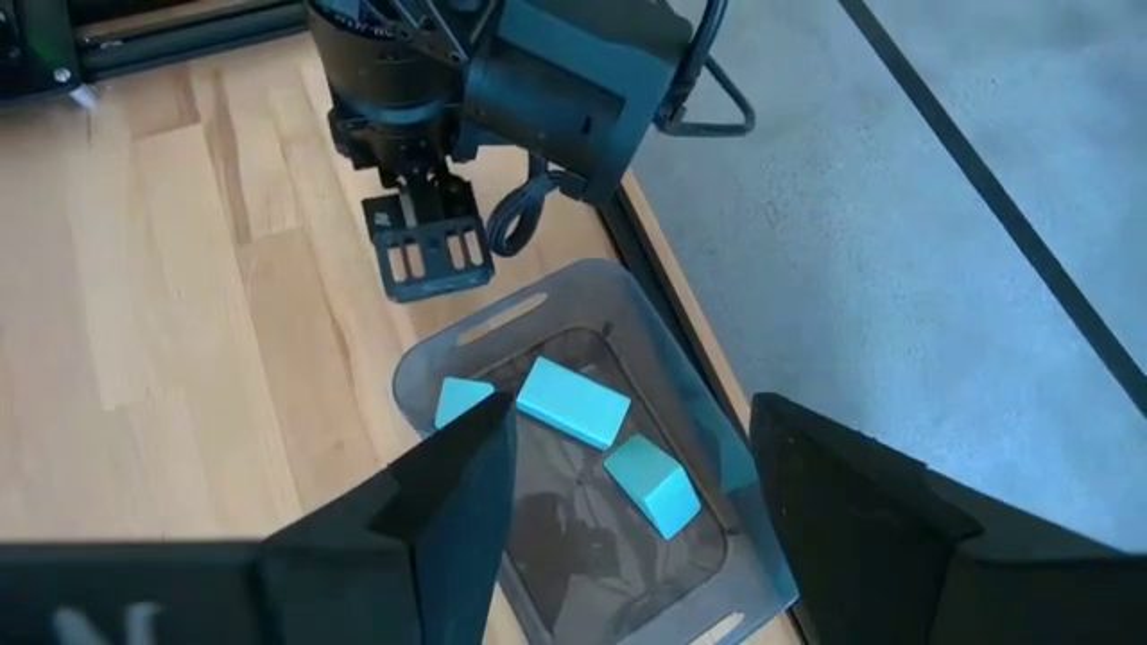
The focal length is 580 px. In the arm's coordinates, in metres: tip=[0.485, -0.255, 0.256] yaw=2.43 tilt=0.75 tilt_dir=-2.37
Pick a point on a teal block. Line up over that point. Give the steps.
Teal block: pixel (642, 468)
Going straight down, the gripper lands at: (556, 516)
Error right in the image ≈ 0.048 m
Error up in the image ≈ 0.026 m
Image right, in the arm's axes = (cos(yaw), sin(yaw)) = (cos(2.43), sin(2.43)) = (-0.757, 0.653)
Image up, in the arm's axes = (-sin(yaw), cos(yaw)) = (-0.653, -0.757)
Move = error right · image right + error up · image up = 0.048 · (-0.757, 0.653) + 0.026 · (-0.653, -0.757) = (-0.053, 0.012) m
New position = tip + move = (0.485, -0.255) + (-0.053, 0.012) = (0.432, -0.243) m
Distance to move = √((-0.053)² + 0.012²) = 0.054 m
Lined up already (within 0.02 m)? 0.054 ≥ 0.02, so no
